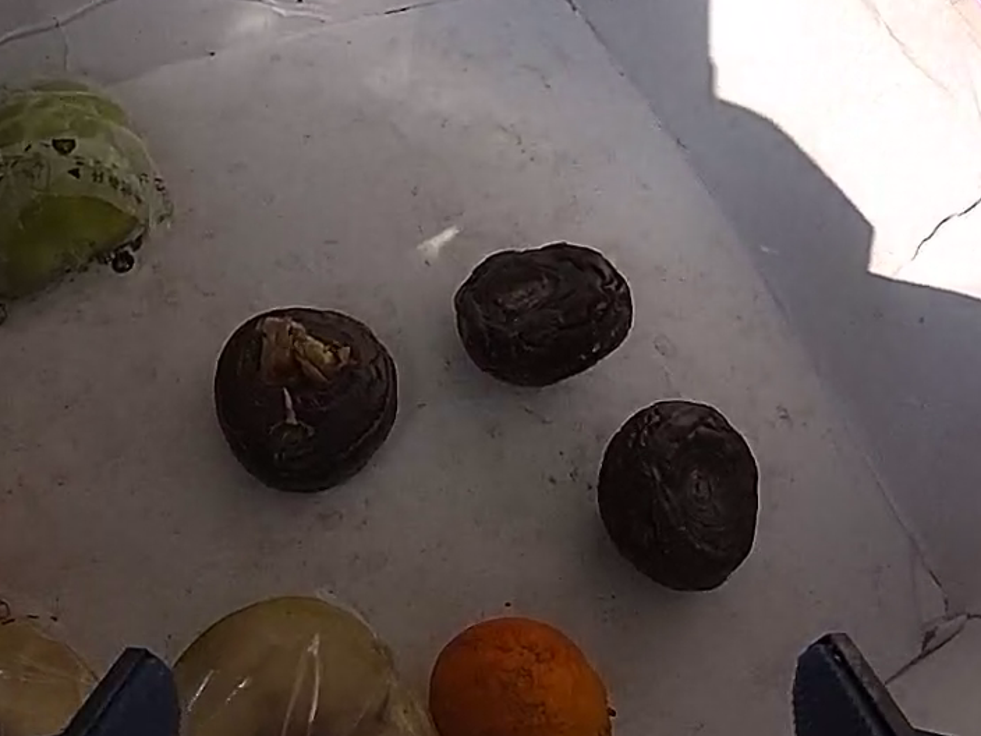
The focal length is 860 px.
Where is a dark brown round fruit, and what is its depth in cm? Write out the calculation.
Pixel: (680, 489)
Opposite edges: (677, 402), (677, 588)
Span in the image = 588 − 402 = 186 px
Actual span ≈ 4.0 cm
Distance = focal length × actual span / span in the image = 860 × 4.0 / 186 = 18.5 cm
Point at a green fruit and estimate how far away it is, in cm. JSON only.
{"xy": [46, 187], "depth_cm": 16.8}
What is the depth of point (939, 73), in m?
0.165
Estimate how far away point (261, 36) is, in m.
0.231
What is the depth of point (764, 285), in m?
0.231
